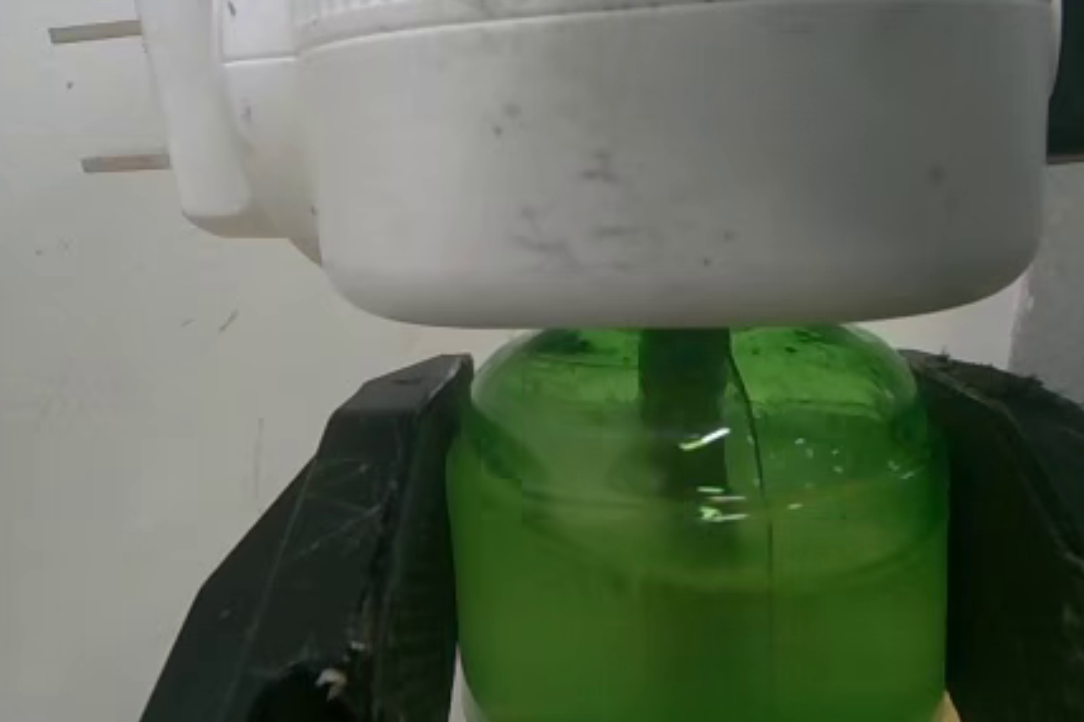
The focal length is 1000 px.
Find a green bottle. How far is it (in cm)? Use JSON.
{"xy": [702, 558], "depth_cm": 6.8}
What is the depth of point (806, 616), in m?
0.069
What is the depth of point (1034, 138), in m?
0.072
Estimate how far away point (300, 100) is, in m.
0.074
